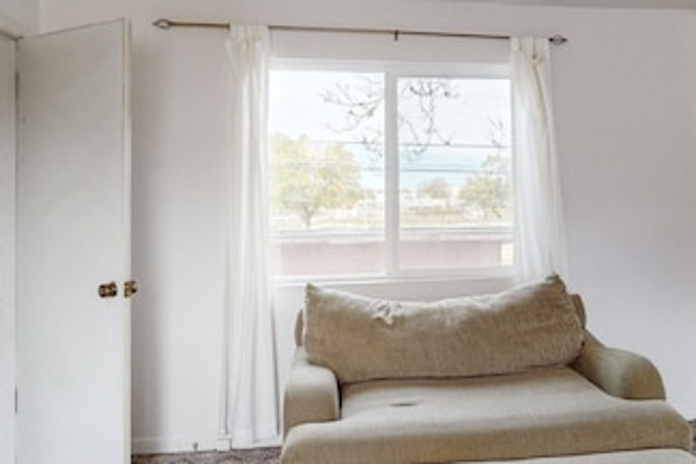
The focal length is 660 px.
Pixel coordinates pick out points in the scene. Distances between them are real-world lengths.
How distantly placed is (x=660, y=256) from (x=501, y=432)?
1.90 m

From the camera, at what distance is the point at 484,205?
368cm

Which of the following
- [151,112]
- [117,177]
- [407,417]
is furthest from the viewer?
[151,112]

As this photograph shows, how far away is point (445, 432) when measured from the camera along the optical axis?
228cm

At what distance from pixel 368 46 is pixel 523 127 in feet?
3.10

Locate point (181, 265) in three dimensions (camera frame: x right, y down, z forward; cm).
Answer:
(-83, 16, 357)

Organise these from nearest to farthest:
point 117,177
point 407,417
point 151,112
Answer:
point 407,417 < point 117,177 < point 151,112

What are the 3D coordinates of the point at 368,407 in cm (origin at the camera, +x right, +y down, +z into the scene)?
(9, 67, 259)

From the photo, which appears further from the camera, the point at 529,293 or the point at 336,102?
the point at 336,102

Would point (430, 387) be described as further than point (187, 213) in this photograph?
No

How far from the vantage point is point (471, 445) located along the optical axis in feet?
7.41

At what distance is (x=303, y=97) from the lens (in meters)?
3.61

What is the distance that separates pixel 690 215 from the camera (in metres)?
3.60

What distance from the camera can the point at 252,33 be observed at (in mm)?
3443

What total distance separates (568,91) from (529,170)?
52cm

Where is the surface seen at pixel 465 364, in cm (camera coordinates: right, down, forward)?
(52, 57, 286)

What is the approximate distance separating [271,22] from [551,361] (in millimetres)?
2214

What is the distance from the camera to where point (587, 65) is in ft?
11.7

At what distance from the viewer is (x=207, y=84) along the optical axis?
353 cm

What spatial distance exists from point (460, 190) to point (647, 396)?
1554mm

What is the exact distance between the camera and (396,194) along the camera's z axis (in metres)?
3.63

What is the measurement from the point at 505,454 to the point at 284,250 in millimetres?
1756

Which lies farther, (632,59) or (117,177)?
(632,59)
